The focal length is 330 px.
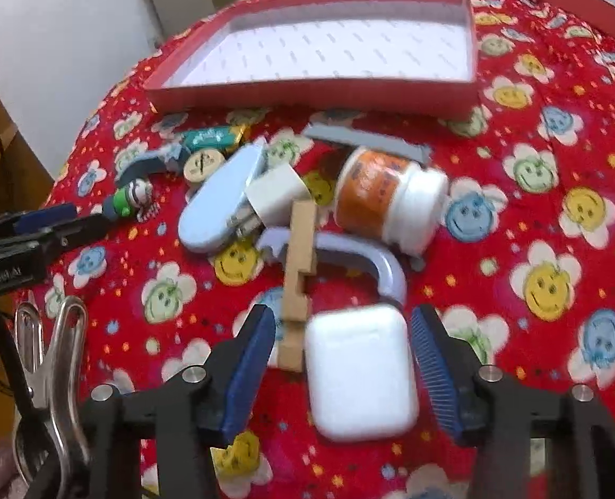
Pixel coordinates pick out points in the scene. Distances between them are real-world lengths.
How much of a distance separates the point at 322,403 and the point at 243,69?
28.3 cm

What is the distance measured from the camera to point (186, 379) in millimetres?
76

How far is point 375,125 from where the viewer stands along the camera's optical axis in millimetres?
198

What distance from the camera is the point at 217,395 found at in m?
0.074

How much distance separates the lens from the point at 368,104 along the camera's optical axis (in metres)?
0.196

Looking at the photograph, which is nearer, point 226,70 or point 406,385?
point 406,385

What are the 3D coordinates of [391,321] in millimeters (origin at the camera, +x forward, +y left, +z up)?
(119, -32, -28)

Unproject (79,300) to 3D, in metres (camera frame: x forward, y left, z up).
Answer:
(0.174, 0.151, -0.036)

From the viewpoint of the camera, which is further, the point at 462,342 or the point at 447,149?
the point at 447,149

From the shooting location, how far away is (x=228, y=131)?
21.7 centimetres

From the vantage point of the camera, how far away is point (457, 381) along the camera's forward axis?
71 mm

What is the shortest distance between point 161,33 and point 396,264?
1788mm

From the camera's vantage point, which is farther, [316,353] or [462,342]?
[316,353]

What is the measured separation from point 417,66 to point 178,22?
156.6cm

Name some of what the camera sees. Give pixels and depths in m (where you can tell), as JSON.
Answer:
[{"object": "orange bottle", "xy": [387, 199], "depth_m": 0.129}, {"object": "wooden block", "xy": [299, 263], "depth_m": 0.143}, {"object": "box lid", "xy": [609, 8]}, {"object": "white earbud case", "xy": [360, 370], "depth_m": 0.115}, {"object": "white plug", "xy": [275, 194], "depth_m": 0.160}]

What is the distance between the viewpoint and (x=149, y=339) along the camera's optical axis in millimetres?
166

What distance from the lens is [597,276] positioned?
0.112 metres

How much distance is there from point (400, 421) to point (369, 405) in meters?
0.014
